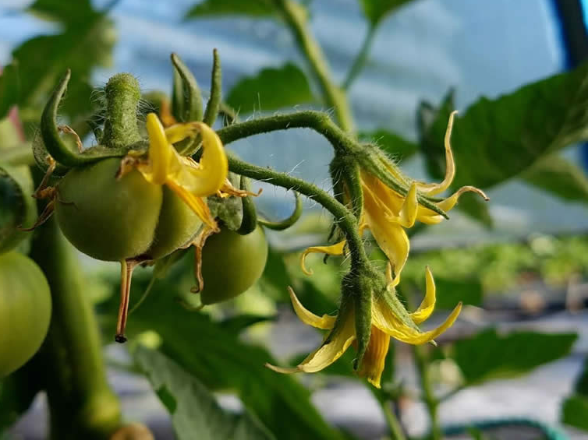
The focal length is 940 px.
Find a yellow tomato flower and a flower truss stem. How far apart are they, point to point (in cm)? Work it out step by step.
Yellow tomato flower: at (377, 336), depth ≈ 13.9 cm
Flower truss stem: at (313, 195), depth ≈ 13.4 cm
Gap in the image plane ≈ 2.3 cm
Depth gap = 13.9 - 13.4 = 0.5 cm
Total distance = √(gap in the image plane² + depth gap²) = √(2.3² + 0.5²) = 2.4 cm
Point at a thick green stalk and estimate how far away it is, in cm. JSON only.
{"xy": [292, 123], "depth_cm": 13.6}
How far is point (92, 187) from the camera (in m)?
0.125
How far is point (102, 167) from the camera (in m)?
0.126
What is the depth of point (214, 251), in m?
0.154
